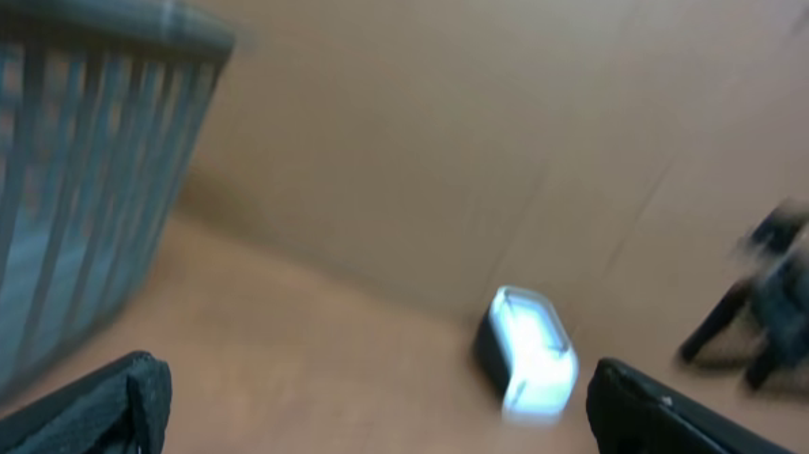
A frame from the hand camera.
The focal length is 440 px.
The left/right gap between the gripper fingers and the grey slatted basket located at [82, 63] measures fourteen centimetres left.
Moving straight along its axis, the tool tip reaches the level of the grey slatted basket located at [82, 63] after fourteen centimetres.
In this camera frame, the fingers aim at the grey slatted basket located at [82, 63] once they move up.
